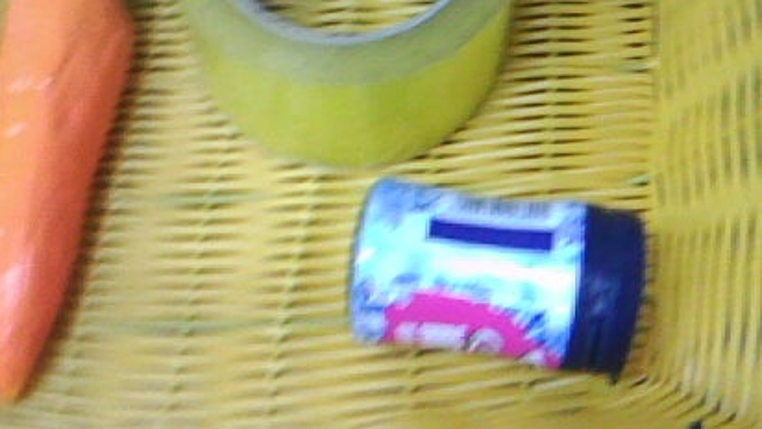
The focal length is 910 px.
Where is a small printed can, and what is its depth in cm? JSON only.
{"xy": [496, 274], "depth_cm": 24.3}
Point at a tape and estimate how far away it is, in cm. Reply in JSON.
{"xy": [348, 0], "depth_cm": 34.0}
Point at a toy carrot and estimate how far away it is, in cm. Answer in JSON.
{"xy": [45, 141], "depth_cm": 28.4}
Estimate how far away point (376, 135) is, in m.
0.292
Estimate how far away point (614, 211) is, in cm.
25.3
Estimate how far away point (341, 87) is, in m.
0.265
